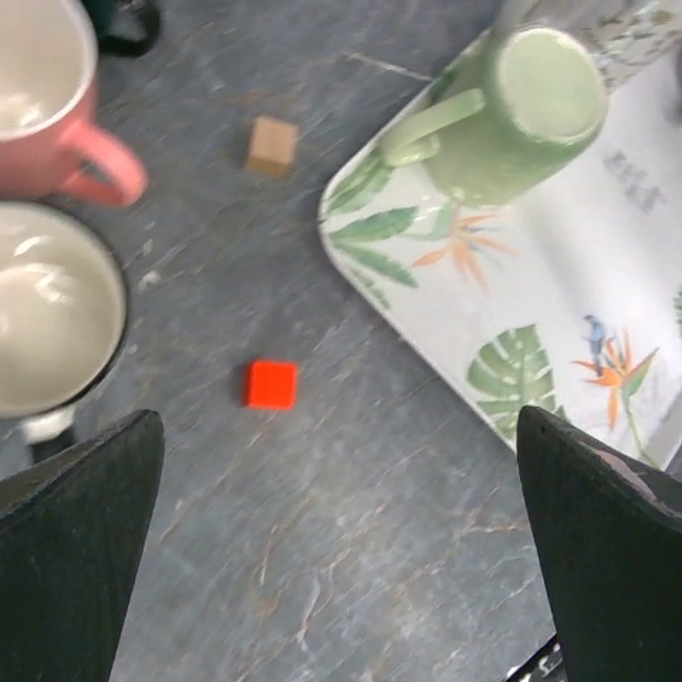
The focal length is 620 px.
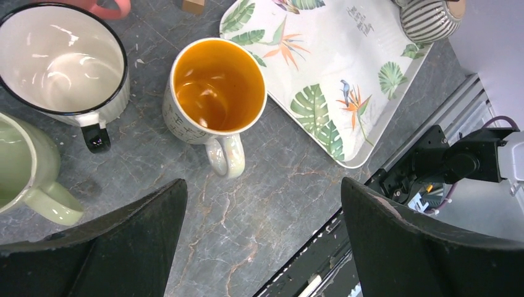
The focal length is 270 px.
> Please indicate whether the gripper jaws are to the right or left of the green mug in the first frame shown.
left
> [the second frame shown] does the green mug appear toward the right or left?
left
